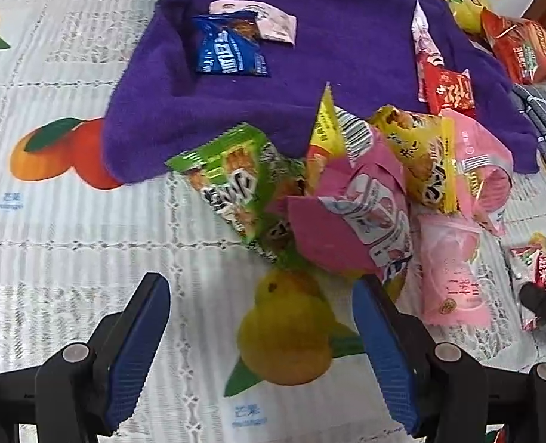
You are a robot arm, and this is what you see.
what is distance between the spot at pixel (116, 157) and the spot at pixel (348, 256)
(Unit: millimetres) Roughly is fine. Digits only.
131
Tell me the distance between the spot at pixel (203, 341) and the spot at pixel (406, 113). (Unit: millimetres) Roughly is fine. Digits only.
156
What's the distance from my viewpoint to the spot at pixel (348, 256), in millimetres? Roughly is fine. Digits only.
162
So how far is the spot at pixel (385, 114) from the spot at pixel (116, 126), in millimetres? Roughly is fine. Digits only.
143
